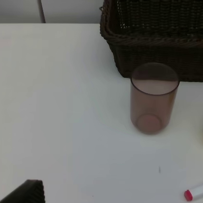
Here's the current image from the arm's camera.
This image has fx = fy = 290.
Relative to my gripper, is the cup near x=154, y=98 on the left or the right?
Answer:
Right, I think.
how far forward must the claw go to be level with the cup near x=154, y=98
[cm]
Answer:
Roughly 25.8 centimeters ahead of the tips.
